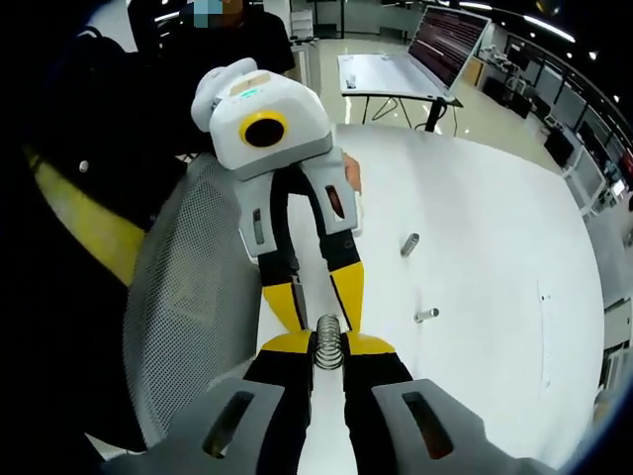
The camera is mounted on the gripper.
Comparing the pin at <409, 243> with pixel <243, 173>, the object at greater depth is the pin at <409, 243>.
Comparing pixel <370, 68> with pixel <253, 75>, the object at greater depth is pixel <370, 68>.
Comparing pixel <395, 218> with pixel <318, 183>, the object at greater depth is pixel <395, 218>.
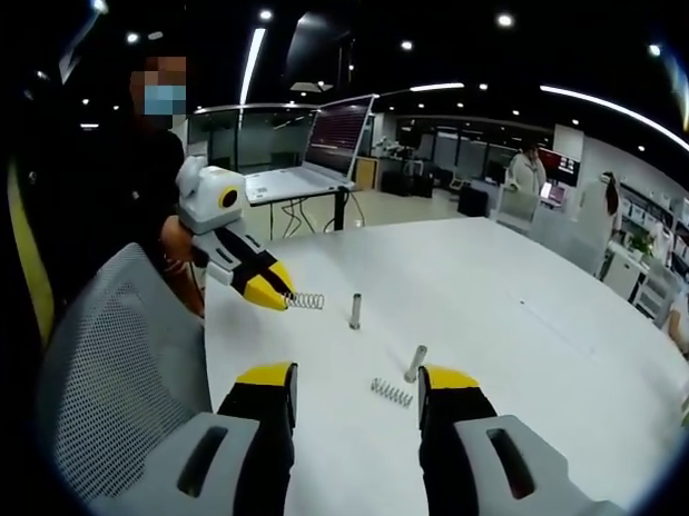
Comparing pixel <390, 389> with pixel <413, 327>, the object at greater depth is pixel <413, 327>.
Comparing pixel <363, 161> with pixel <204, 159>, the object at greater depth is pixel <363, 161>.
Comparing the spring at <391, 392> with pixel <427, 269>, the object at greater depth is pixel <427, 269>.
